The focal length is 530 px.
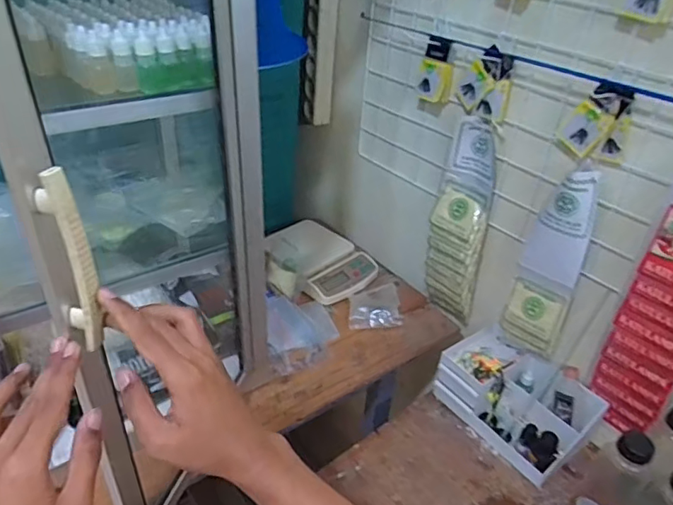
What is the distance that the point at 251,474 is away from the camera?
379mm

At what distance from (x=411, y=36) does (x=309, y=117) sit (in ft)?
0.963

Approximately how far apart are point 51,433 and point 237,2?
416 mm

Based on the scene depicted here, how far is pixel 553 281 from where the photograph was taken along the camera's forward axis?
80.6 centimetres

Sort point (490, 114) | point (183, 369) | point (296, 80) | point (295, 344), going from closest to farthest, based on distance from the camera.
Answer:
point (183, 369)
point (490, 114)
point (295, 344)
point (296, 80)

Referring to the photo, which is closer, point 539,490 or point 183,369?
point 183,369

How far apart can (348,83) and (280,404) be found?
610 millimetres

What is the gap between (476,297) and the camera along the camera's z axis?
0.980 meters

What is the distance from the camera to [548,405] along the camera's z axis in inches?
34.24

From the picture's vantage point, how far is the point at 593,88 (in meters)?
0.680

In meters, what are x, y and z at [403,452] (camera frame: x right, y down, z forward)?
(0.105, 0.315, 0.832)

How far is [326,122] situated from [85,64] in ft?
2.029

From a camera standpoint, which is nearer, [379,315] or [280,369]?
[280,369]

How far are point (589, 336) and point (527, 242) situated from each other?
0.171m

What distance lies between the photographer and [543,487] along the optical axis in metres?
0.809

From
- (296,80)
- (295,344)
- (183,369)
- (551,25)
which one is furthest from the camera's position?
(296,80)

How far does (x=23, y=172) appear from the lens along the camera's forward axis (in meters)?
0.324

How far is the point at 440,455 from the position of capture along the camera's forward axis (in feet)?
2.742

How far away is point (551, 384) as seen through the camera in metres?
0.865

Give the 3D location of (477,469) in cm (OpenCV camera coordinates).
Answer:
(22.0, 33.9, 82.5)

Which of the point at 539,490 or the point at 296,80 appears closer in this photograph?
the point at 539,490

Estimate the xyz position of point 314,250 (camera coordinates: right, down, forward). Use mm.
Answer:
(-43, -5, 1057)

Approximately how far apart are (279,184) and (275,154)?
68 mm
